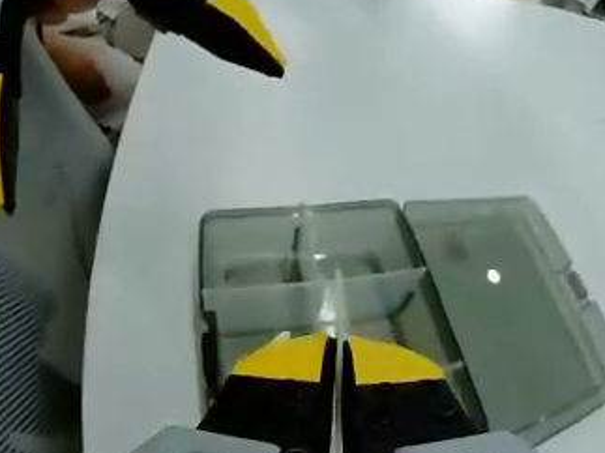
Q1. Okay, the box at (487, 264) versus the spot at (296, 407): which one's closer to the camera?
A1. The spot at (296, 407).

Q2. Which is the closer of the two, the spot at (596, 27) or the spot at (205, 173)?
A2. The spot at (205, 173).

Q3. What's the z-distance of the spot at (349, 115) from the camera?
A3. Approximately 36.6cm.

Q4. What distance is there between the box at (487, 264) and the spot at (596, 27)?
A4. Approximately 101.0cm.

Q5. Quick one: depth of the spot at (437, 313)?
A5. Approximately 19.9cm.

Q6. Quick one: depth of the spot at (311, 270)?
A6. Approximately 25.5cm.

